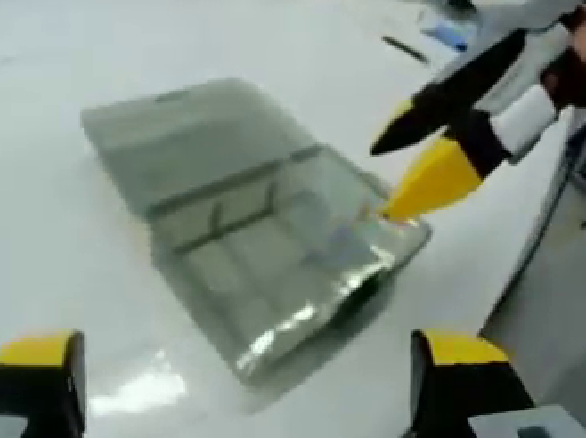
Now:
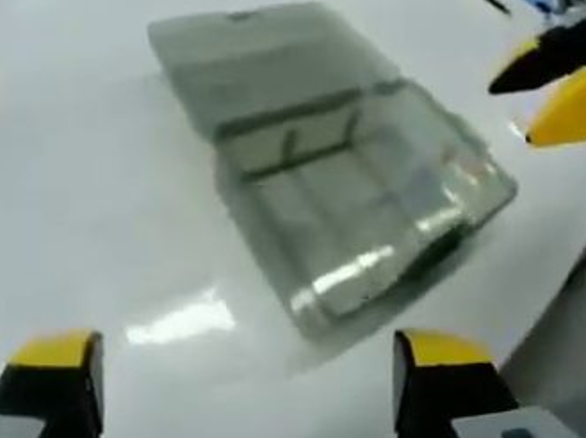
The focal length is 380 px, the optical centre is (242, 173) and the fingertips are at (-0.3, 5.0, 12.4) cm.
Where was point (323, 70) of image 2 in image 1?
[242, 145]
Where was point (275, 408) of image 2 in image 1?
out of view
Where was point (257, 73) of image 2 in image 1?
[183, 154]
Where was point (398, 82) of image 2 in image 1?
[313, 149]
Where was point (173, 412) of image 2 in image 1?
out of view
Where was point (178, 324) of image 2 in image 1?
[124, 387]
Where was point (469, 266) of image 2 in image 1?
[391, 309]
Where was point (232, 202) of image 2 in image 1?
[167, 275]
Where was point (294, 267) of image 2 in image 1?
[230, 329]
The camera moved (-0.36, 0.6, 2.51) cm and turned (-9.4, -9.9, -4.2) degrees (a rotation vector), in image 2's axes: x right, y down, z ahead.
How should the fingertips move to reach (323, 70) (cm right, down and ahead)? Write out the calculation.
Match in image 1: (242, 145)
Lens distortion: too large to triangulate
Depth by eye ≈ 27.5 cm
Right of the camera ≈ 6.1 cm
Down from the camera ≈ -7.7 cm
Offset = (right, down, depth) − fingertips = (6.1, -7.7, 27.5) − (-0.3, 5.0, 12.4) = (6.4, -12.7, 15.1) cm
If I closed now, would that point be between the fingertips? no
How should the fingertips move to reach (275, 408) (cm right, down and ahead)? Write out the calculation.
Match in image 1: out of view, so can't triangulate
Depth by eye ≈ 15.6 cm
Right of the camera ≈ 1.6 cm
Down from the camera ≈ 11.3 cm
Offset = (right, down, depth) − fingertips = (1.6, 11.3, 15.6) − (-0.3, 5.0, 12.4) = (1.9, 6.3, 3.2) cm
If I closed now, would that point be between the fingertips? no
